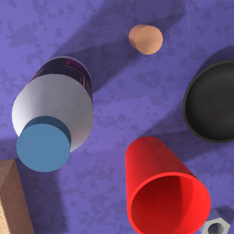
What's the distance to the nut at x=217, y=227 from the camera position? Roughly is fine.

39 centimeters

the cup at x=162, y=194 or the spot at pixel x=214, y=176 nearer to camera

the cup at x=162, y=194

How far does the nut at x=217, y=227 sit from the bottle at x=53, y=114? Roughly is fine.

31 centimeters

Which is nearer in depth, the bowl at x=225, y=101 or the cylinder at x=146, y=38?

the cylinder

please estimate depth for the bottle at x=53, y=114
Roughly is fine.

18 centimeters

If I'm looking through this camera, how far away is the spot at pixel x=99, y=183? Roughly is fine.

36 centimeters

